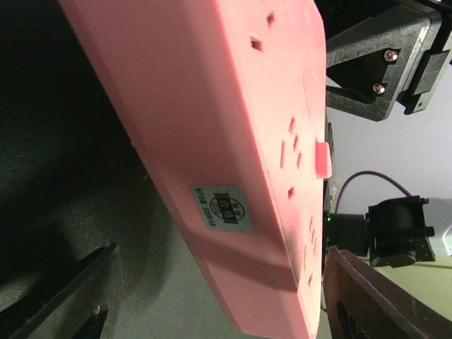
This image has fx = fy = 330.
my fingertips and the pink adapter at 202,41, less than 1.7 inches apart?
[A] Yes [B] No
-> [B]
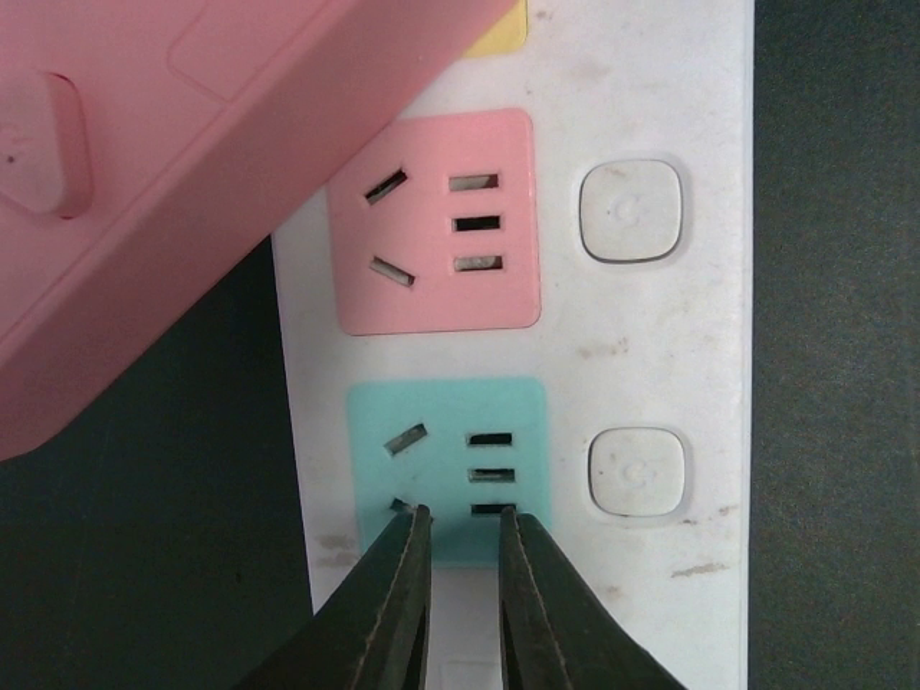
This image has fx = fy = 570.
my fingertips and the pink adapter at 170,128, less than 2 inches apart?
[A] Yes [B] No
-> [B]
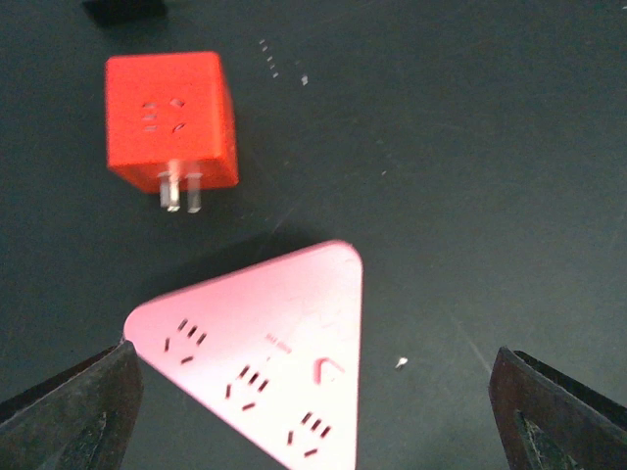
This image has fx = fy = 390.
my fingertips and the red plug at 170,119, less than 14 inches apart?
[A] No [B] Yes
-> [B]
